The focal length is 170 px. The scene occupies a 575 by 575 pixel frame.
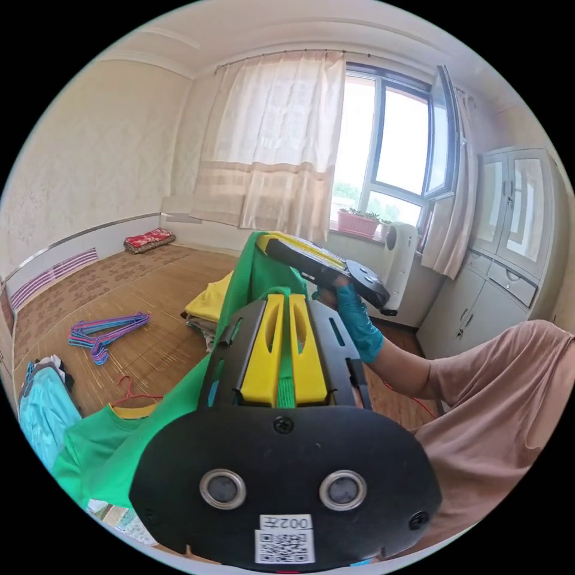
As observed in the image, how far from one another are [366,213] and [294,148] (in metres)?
0.98

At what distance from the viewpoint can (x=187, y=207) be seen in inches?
73.32

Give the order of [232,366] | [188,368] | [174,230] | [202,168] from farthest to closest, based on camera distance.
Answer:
[174,230]
[202,168]
[188,368]
[232,366]

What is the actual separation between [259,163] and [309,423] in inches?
78.85

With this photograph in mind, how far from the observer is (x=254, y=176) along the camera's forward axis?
150.3cm

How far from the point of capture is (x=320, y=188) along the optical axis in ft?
4.75

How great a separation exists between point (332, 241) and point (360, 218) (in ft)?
1.21

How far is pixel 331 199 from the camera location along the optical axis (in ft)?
4.75

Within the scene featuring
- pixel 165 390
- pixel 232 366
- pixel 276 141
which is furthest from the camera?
pixel 276 141

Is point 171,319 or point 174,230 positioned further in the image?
point 174,230

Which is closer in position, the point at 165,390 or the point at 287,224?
the point at 165,390

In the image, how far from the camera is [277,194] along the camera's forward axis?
1.54 metres

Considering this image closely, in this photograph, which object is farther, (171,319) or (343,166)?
(343,166)

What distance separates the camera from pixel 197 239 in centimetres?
192.8

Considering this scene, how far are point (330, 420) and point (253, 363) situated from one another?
41 millimetres

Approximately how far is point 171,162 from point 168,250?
4.968ft

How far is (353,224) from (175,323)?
1684mm

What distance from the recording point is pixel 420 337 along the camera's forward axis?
5.611ft

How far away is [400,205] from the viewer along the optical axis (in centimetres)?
146.7

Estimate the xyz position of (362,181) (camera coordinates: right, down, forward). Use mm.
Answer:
(755, -1144, 1444)

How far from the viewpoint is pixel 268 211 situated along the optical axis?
1.62m

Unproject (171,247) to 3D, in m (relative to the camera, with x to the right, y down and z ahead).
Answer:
(-1.503, -0.570, 1.793)

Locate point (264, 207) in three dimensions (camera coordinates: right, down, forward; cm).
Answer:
(-26.4, -87.3, 161.2)
